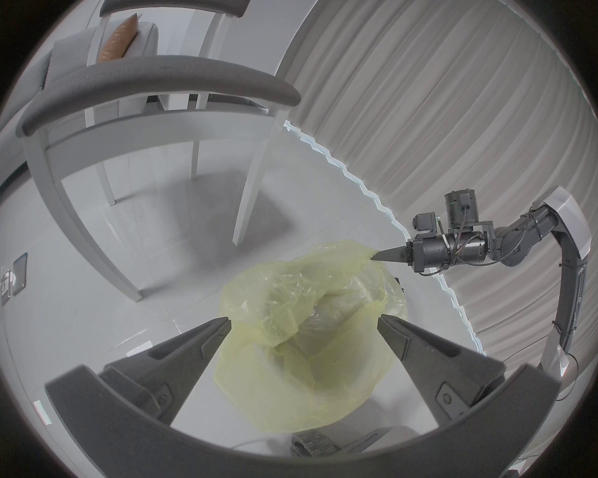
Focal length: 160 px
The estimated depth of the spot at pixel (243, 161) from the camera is 31.2 inches.
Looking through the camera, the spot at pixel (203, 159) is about 26.4 inches away.
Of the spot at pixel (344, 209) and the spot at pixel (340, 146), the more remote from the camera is the spot at pixel (340, 146).
